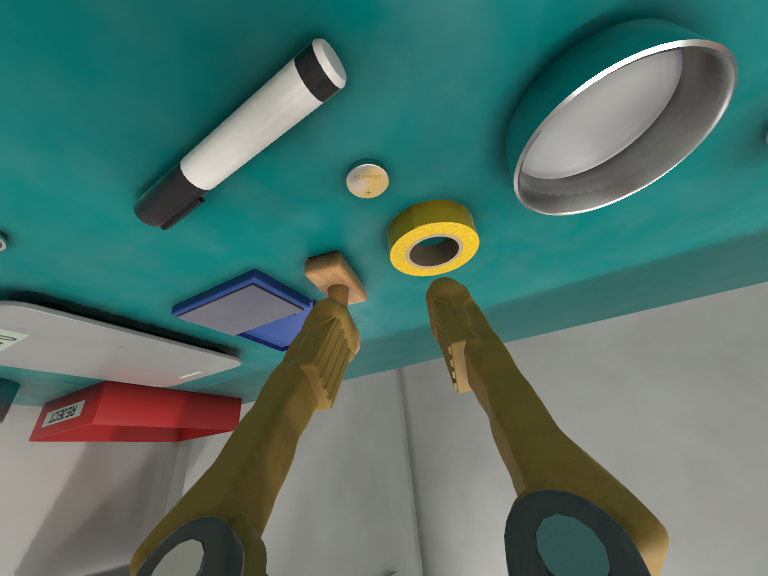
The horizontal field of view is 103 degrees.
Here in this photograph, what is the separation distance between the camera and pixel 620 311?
0.40 metres

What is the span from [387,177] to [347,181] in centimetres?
2.3

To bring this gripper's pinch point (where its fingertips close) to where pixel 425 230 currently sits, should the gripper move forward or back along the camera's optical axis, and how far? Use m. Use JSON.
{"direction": "forward", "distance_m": 0.059}

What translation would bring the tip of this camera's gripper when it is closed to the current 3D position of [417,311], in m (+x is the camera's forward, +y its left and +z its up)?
(0.209, -0.035, -0.013)

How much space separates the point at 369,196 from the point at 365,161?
0.02 metres

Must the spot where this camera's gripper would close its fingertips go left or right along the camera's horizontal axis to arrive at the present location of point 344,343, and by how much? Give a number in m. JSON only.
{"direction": "left", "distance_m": 0.019}

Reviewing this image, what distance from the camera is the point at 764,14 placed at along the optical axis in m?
0.12

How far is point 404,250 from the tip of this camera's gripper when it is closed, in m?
0.09

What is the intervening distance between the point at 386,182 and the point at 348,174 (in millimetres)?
22

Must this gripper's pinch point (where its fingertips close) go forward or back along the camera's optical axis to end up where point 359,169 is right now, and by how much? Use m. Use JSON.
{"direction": "forward", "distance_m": 0.031}

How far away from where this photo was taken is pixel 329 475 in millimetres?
1182

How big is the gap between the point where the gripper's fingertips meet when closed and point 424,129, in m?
0.10

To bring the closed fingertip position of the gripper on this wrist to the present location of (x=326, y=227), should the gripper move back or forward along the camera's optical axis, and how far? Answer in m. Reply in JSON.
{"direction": "forward", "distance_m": 0.076}

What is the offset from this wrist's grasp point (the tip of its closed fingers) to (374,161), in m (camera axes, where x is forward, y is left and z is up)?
(0.031, 0.008, 0.082)

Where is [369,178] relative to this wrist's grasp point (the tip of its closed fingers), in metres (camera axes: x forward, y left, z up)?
(0.037, 0.011, 0.075)

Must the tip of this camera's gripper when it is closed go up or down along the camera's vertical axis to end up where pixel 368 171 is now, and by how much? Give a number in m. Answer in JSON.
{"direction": "up", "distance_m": 0.077}

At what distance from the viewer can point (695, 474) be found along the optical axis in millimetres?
1253

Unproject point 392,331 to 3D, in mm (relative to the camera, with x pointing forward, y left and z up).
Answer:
(390, -11, -55)

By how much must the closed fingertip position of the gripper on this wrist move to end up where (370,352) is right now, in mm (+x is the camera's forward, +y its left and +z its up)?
(319, 23, -82)

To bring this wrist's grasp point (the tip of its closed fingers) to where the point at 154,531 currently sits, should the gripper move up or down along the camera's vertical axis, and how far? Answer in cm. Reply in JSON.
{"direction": "down", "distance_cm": 3.6}
